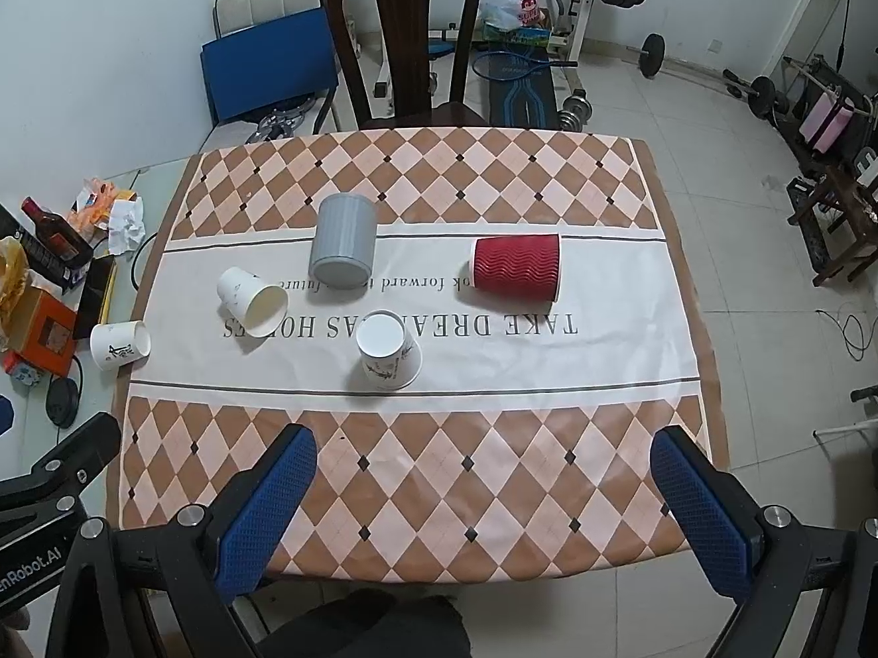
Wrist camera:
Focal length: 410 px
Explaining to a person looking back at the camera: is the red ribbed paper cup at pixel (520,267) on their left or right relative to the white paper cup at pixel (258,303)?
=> left
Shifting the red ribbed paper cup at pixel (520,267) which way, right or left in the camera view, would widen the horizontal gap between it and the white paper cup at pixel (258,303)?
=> right
